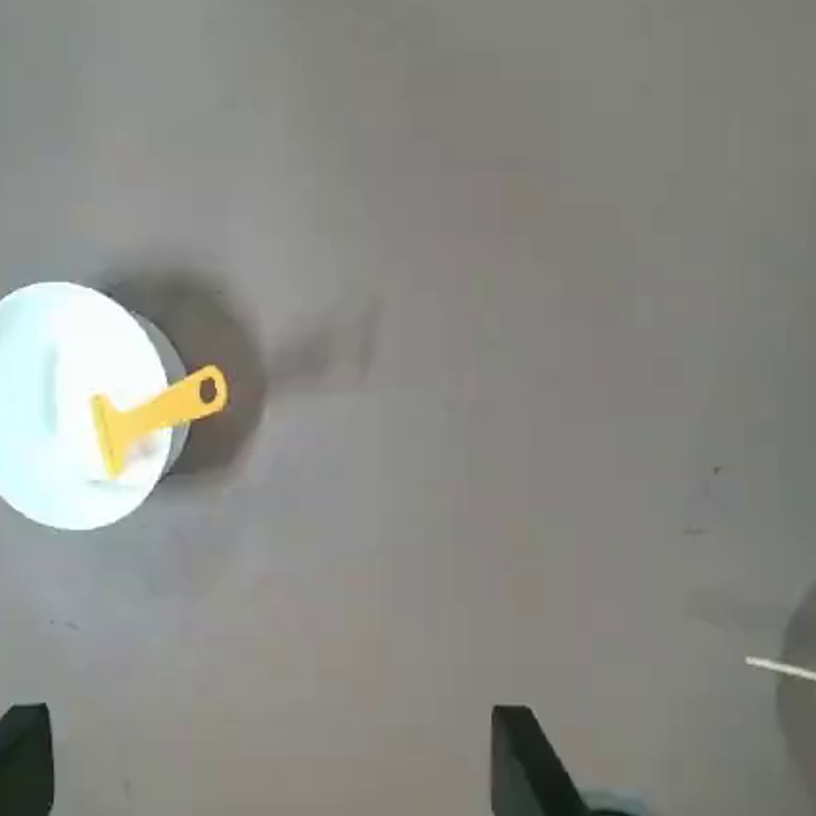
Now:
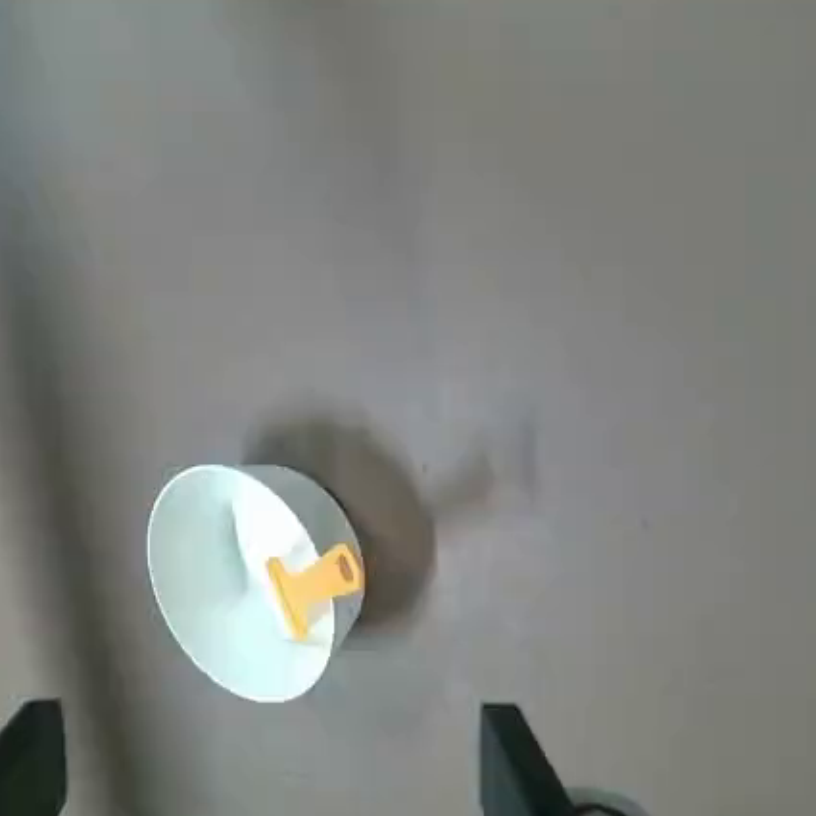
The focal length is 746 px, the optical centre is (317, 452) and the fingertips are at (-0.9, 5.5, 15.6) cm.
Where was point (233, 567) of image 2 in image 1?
[46, 402]
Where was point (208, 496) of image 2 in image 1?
[46, 317]
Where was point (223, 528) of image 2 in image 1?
[47, 360]
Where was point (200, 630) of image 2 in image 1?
[3, 455]
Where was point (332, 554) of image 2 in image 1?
[193, 378]
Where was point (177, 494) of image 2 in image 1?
[15, 308]
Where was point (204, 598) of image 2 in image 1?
[12, 424]
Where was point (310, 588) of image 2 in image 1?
[144, 421]
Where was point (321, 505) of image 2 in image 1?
[166, 348]
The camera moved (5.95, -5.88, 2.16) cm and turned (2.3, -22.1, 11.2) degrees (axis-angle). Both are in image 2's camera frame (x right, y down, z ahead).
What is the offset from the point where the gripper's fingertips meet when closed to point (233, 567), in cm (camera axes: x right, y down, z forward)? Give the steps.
Same point in image 1: (46, 402)
Lens distortion: small
Corrected for the turn = (46, 402) rotated by (-2.3, 22.1, -11.2) degrees = (342, 457)
Parallax in y = 457 − 567 = -110 px
Pixels from centre = 457 − 452 = 5 px
Depth = (focal length × move down − pixels from centre × move ahead) ÷ parallax = (746 × (-5.88) − 5 × 2.16) ÷ (-110) = (-4386.48 − 10.8) ÷ (-110) = -4397.28 ÷ (-110) = 40.0 cm
Right of the camera = (x − centre x) × depth ÷ focal length = (233 − 317) × 40.0 ÷ 746 = -4.5 cm
Down from the camera = (y − centre y) × depth ÷ focal length = (567 − 452) × 40.0 ÷ 746 = 6.2 cm
Offset = (right, down, depth) − fingertips = (-4.5, 6.2, 40.0) − (-0.9, 5.5, 15.6) = (-3.6, 0.7, 24.4) cm
Between the fingers? no
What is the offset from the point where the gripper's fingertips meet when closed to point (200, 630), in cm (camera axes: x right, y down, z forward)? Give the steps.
Same point in image 1: (3, 455)
Lens distortion: small
Corrected for the turn = (3, 455) rotated by (-2.3, 22.1, -11.2) degrees = (314, 513)
Parallax in y = 513 − 630 = -117 px
Pixels from centre = 513 − 452 = 61 px
Depth = (focal length × move down − pixels from centre × move ahead) ÷ parallax = (746 × (-5.88) − 61 × 2.16) ÷ (-117) = (-4386.48 − 131.76) ÷ (-117) = -4518.24 ÷ (-117) = 38.6 cm
Right of the camera = (x − centre x) × depth ÷ focal length = (200 − 317) × 38.6 ÷ 746 = -6.1 cm
Down from the camera = (y − centre y) × depth ÷ focal length = (630 − 452) × 38.6 ÷ 746 = 9.2 cm
Offset = (right, down, depth) − fingertips = (-6.1, 9.2, 38.6) − (-0.9, 5.5, 15.6) = (-5.2, 3.7, 23.0) cm
Between the fingers? no
